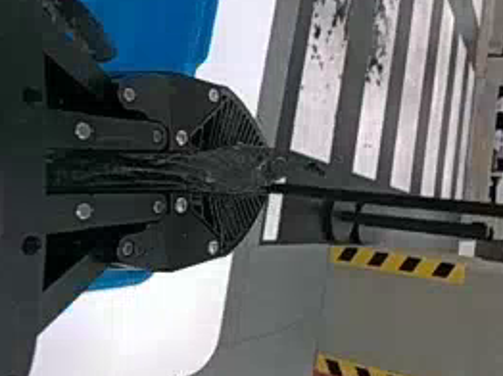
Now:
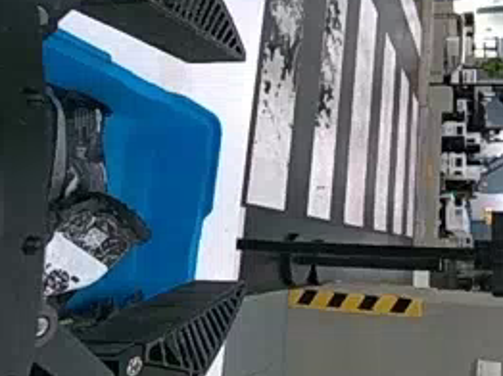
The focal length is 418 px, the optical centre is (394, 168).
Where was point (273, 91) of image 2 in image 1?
[323, 36]
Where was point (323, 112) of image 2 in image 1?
[375, 67]
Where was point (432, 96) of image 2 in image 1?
[490, 68]
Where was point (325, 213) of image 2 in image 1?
[371, 173]
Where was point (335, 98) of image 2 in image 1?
[387, 55]
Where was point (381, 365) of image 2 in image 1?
[418, 329]
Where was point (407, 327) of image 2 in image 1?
[449, 292]
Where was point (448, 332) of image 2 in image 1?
[492, 302]
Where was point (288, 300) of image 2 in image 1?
[329, 255]
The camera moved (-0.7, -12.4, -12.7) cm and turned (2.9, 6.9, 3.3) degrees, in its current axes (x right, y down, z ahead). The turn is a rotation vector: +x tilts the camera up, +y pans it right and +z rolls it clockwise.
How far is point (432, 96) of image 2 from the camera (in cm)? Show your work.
In image 1: (490, 68)
Lens distortion: small
Without the rotation = (490, 68) rotated by (-2.9, -6.9, -3.3) degrees = (432, 88)
Parallax in y = 88 - 96 = -8 px, too small to triangulate
Depth by eye ≈ 736.3 cm
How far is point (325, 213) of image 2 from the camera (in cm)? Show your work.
In image 1: (371, 173)
Lens distortion: small
Without the rotation = (371, 173) rotated by (-2.9, -6.9, -3.3) degrees = (321, 197)
Parallax in y = 197 - 213 = -16 px
Pixels from centre = 197 - 168 = 29 px
Depth = (focal length * move down - pixels from centre * move ahead) / parallax = (418 * (-12.4) - 29 * (-12.7)) / (-16) = (-5183.2 - (-368.3)) / (-16) = -4814.9 / (-16) = 300.9 cm
